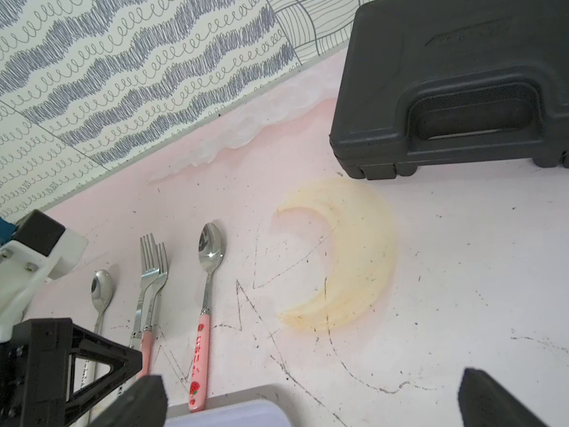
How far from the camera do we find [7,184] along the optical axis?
649mm

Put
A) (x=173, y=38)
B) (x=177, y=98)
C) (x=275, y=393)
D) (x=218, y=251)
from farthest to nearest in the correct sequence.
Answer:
(x=177, y=98), (x=173, y=38), (x=218, y=251), (x=275, y=393)

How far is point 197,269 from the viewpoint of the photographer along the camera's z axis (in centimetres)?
39.1

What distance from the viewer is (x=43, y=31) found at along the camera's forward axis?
0.451 metres

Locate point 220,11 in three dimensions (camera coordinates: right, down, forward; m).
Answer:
(-0.084, -0.254, 0.437)

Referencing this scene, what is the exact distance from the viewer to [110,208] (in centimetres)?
55.0

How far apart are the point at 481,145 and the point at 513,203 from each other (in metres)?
0.052

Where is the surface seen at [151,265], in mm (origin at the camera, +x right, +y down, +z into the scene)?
(-170, 63, 433)

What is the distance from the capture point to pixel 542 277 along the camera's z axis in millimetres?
218

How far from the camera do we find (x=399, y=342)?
9.75 inches

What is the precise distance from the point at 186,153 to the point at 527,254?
1.491 feet

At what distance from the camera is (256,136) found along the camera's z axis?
1.478 feet

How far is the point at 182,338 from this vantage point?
0.355 metres

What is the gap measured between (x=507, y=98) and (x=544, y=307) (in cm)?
14.9

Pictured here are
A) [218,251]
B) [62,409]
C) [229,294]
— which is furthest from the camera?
[218,251]

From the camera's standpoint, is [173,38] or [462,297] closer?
[462,297]

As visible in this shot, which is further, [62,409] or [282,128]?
[282,128]

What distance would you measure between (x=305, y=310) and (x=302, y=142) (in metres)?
0.195

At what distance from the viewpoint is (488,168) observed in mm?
271

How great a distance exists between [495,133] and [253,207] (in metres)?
0.257

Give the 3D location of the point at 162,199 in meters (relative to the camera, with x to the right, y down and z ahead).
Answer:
(-0.177, -0.020, 0.490)

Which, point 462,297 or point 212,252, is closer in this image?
point 462,297

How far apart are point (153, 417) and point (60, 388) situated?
17.5 cm
